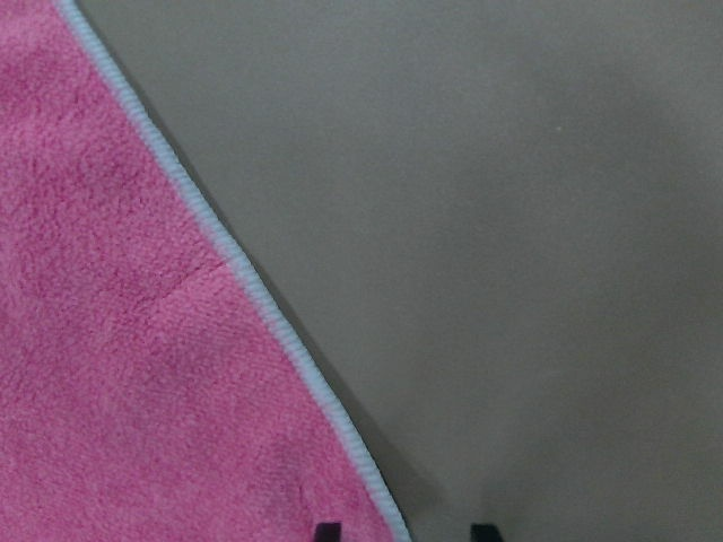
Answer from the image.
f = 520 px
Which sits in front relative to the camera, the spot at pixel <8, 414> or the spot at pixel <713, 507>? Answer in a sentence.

That's the spot at pixel <713, 507>.

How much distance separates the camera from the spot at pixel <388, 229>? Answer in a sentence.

It's about 15.7 cm away.

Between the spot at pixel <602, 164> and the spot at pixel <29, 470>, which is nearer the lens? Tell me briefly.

Should be the spot at pixel <602, 164>.

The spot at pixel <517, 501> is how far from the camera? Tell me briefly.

15.4 cm, roughly.

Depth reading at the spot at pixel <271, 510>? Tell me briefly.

Approximately 16.4 cm.

